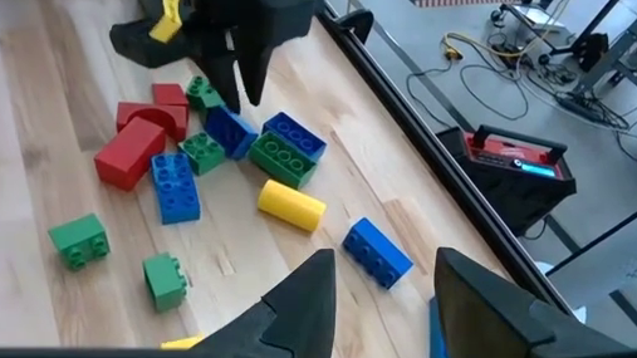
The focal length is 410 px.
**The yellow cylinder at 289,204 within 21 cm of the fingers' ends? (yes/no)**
No.

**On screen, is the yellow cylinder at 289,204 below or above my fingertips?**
Above.

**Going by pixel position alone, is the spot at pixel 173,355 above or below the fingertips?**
Below.

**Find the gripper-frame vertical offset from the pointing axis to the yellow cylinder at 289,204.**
Down by 8.3 cm.

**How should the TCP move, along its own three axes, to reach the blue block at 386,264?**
Right by 2.8 cm, down by 13.1 cm and forward by 23.0 cm.

